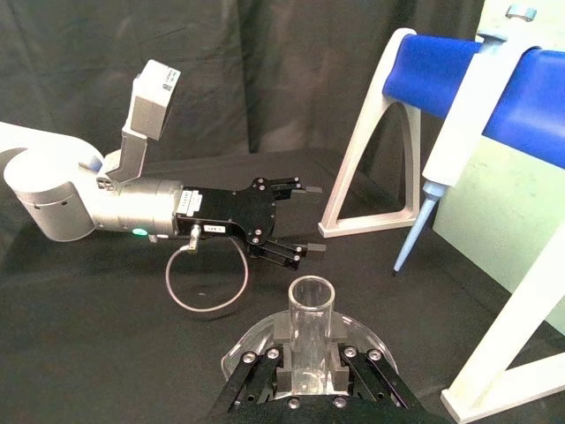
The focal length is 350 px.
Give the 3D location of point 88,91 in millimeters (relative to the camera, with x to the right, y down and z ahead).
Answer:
(-358, -225, 640)

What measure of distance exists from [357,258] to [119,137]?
0.528m

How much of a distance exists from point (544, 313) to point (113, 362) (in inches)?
13.93

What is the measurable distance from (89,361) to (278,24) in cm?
64.2

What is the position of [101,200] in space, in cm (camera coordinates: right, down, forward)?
(-16.7, -1.1, 32.0)

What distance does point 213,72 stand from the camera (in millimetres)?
667

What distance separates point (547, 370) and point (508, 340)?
11.7cm

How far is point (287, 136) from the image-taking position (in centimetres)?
80.3

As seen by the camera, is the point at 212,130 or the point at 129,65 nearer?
the point at 129,65

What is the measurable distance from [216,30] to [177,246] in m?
0.409

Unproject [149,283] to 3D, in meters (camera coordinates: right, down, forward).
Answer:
(-0.158, 0.085, 0.413)

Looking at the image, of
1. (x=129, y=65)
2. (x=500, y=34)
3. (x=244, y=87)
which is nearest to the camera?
(x=500, y=34)

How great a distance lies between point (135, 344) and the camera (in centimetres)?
34.1

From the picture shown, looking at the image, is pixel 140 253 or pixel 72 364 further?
pixel 140 253

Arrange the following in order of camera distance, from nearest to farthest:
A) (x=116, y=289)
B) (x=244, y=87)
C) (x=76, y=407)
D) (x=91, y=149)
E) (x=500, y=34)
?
(x=500, y=34) → (x=76, y=407) → (x=91, y=149) → (x=116, y=289) → (x=244, y=87)

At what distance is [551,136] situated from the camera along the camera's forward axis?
0.768 feet

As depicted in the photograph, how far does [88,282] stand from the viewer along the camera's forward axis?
1.353 ft

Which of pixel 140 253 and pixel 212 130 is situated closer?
pixel 140 253

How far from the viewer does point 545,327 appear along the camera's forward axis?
371 mm

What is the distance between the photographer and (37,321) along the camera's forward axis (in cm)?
36.1

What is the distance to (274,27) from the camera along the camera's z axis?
67.8 centimetres

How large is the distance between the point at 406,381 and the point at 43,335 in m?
0.359

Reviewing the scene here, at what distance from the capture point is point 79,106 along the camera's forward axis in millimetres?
651
